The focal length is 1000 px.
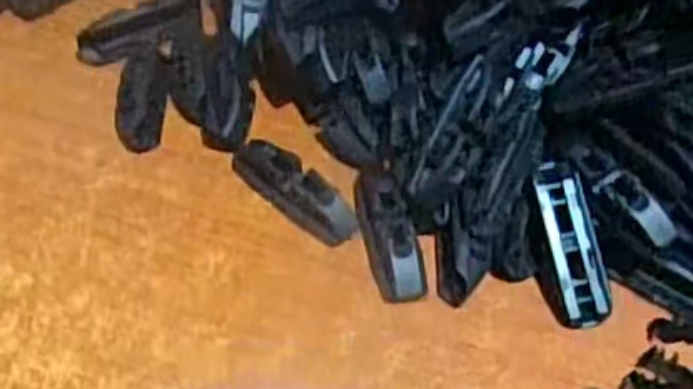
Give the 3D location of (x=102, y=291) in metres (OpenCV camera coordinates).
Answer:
(-0.110, 0.044, 0.449)

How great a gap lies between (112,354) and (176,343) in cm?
2.8

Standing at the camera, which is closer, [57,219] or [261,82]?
[57,219]

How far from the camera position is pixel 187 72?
515mm

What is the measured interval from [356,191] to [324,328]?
0.256 ft

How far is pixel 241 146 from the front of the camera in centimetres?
49.5

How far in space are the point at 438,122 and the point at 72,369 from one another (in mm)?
196

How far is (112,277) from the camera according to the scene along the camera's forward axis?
454 mm

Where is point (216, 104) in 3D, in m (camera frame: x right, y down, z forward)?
(-0.065, -0.045, 0.499)

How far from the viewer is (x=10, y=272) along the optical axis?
0.454 metres

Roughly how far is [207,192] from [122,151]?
0.053m

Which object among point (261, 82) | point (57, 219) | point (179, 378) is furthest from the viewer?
point (261, 82)

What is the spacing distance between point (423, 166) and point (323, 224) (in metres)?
0.055

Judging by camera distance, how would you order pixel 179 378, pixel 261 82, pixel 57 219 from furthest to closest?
pixel 261 82 → pixel 57 219 → pixel 179 378

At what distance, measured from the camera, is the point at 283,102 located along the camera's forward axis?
530 mm

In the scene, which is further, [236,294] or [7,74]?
[7,74]

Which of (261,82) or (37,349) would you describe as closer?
(37,349)

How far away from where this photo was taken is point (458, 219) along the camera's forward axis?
1.467 feet

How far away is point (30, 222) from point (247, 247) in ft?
0.345

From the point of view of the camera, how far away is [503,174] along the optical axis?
457 mm

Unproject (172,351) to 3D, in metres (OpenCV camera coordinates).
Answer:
(-0.075, 0.068, 0.432)

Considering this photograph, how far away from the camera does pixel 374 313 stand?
447 millimetres

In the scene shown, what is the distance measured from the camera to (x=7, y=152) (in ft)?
1.649
